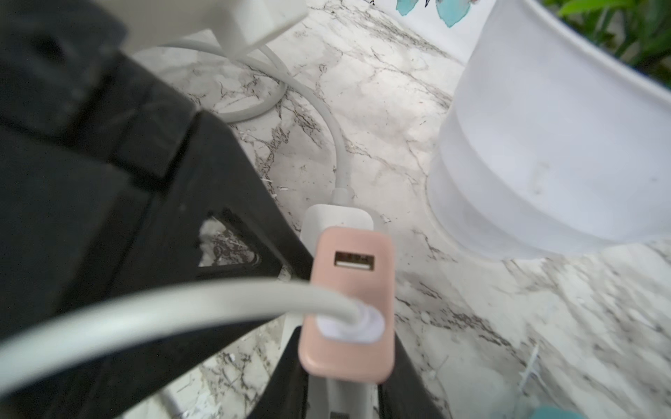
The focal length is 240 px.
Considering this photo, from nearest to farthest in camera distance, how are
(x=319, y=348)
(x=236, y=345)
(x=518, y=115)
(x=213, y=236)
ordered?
1. (x=319, y=348)
2. (x=518, y=115)
3. (x=236, y=345)
4. (x=213, y=236)

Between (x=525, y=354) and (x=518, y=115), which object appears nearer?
(x=518, y=115)

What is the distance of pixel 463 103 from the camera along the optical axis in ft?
0.381

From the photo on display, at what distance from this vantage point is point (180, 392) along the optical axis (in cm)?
10.8

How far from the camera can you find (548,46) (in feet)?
0.240

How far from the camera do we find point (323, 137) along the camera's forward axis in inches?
7.73

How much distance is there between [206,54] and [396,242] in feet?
0.787

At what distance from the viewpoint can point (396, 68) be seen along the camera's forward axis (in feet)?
0.855

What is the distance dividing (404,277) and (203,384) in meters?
0.118

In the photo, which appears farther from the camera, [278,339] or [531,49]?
[278,339]

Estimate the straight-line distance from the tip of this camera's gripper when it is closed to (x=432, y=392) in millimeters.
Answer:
67

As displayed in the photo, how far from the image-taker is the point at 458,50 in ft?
0.986

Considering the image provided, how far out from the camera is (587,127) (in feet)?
0.236

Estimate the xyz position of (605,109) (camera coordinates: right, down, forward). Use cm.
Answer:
(7.7, -2.6, 6.7)

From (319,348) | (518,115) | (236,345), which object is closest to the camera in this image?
(319,348)

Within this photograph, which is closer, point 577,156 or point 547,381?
point 577,156

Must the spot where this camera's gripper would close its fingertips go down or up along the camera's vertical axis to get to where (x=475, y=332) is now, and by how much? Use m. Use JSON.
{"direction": "down", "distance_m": 0.018}

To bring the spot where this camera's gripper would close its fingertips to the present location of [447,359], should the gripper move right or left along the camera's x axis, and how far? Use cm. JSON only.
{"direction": "right", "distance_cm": 6.0}

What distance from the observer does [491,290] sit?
152 millimetres

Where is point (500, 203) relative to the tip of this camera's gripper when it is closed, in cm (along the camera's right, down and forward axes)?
(7.7, -5.3, 1.6)

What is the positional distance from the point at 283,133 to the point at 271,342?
0.141 metres

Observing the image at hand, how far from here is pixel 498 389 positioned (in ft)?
0.412

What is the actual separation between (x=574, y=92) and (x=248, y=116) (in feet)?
0.627

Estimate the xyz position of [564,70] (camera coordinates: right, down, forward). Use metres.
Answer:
(0.069, -0.039, 0.071)

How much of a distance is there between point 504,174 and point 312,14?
0.990 ft

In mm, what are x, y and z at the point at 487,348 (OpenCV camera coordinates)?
(87, 75, 135)

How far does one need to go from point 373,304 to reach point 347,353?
0.014 metres
